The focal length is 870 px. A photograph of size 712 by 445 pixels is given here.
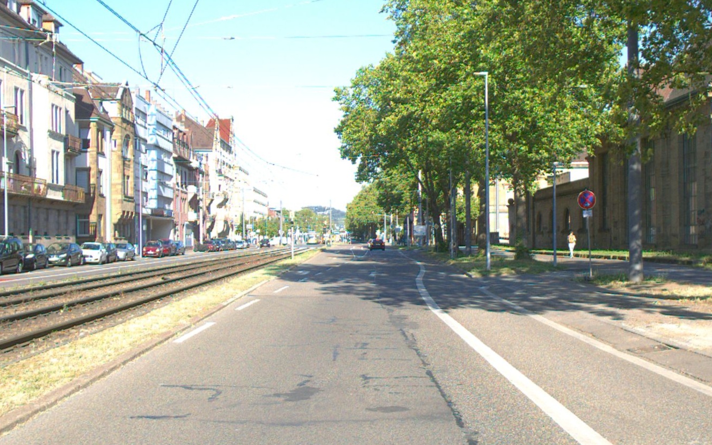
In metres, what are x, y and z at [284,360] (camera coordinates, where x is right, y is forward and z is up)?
(-0.91, 11.08, -1.68)

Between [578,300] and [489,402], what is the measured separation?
44.6 feet

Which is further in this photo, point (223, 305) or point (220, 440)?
point (223, 305)

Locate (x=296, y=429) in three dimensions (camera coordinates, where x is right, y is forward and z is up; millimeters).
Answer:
(-481, 6991, -1596)

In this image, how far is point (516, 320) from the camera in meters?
17.2

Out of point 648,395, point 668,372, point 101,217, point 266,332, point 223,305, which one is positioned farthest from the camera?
point 101,217

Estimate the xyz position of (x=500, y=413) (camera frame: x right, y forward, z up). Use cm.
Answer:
(131, 776, -164)

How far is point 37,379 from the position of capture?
9.21 m

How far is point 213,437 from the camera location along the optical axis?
6774mm

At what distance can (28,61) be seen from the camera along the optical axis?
6183cm

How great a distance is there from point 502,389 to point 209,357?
13.5 feet

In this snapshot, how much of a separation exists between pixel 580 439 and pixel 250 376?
4316mm

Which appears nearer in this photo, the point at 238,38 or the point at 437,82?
the point at 238,38

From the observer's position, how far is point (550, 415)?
7702mm

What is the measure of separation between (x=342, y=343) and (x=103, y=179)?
7116 cm

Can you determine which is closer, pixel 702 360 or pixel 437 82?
pixel 702 360

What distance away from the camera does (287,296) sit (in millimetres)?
23110

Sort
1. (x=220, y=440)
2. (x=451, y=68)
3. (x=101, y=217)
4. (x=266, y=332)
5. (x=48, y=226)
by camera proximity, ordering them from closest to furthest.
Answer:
(x=220, y=440) → (x=266, y=332) → (x=451, y=68) → (x=48, y=226) → (x=101, y=217)

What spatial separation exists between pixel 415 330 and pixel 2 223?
47.9m

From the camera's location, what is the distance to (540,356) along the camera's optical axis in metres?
11.7

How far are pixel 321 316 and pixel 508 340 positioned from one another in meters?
4.98

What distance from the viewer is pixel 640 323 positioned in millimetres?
15743

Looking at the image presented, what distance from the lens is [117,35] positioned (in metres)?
25.7
